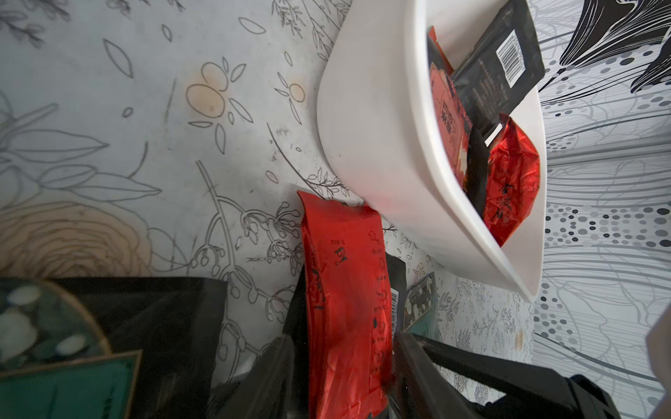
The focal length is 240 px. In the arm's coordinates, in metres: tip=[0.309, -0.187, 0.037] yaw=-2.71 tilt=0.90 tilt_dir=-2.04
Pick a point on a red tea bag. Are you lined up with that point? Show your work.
Red tea bag: at (345, 282)
Where the gripper would land if it went straight down: (337, 343)
Gap right in the image: about 0.008 m
Gap up in the image: about 0.022 m
Image right, in the arm's axes = (cos(yaw), sin(yaw)) = (cos(-2.71), sin(-2.71)) = (-0.908, -0.418)
Image up, in the arm's axes = (-sin(yaw), cos(yaw)) = (0.418, -0.908)
Move = gap right * image right + gap up * image up = 0.008 * (-0.908, -0.418) + 0.022 * (0.418, -0.908) = (0.002, -0.023) m
New position = tip + move = (0.309, -0.187) + (0.002, -0.023) = (0.311, -0.210) m
Length of the move = sqrt(0.002^2 + (-0.023)^2) = 0.023 m
Lined up (within 0.02 m)? 0.023 >= 0.02, so no
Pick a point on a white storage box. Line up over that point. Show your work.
White storage box: at (363, 126)
Where the gripper would land if it went straight down: (337, 343)
Gap right in the image: about 0.001 m
Gap up in the image: about 0.080 m
Image right, in the arm's axes = (cos(yaw), sin(yaw)) = (cos(-2.71), sin(-2.71)) = (-0.908, -0.418)
Image up, in the arm's axes = (-sin(yaw), cos(yaw)) = (0.418, -0.908)
Move = gap right * image right + gap up * image up = 0.001 * (-0.908, -0.418) + 0.080 * (0.418, -0.908) = (0.033, -0.073) m
New position = tip + move = (0.309, -0.187) + (0.033, -0.073) = (0.342, -0.260) m
Length of the move = sqrt(0.033^2 + (-0.073)^2) = 0.080 m
Lined up before moving (within 0.02 m)? 0.080 >= 0.02, so no
